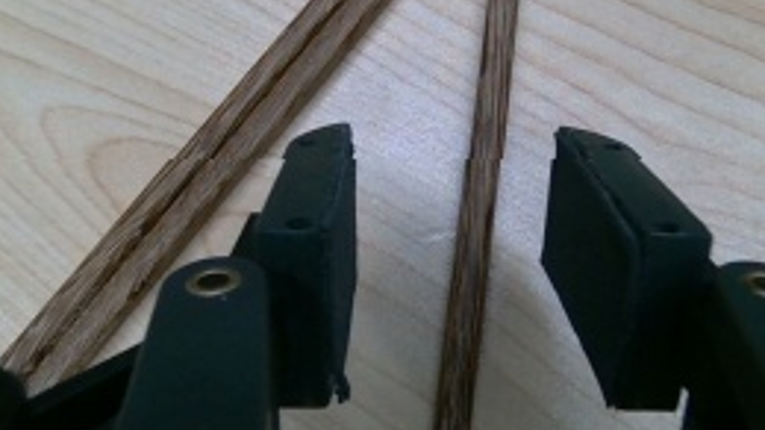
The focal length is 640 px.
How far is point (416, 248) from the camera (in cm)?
12.1
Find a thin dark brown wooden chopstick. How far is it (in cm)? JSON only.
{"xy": [54, 349], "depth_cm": 11.4}
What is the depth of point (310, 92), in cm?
13.4
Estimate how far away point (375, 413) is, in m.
0.11
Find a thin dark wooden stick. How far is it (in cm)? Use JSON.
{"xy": [469, 272], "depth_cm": 11.9}
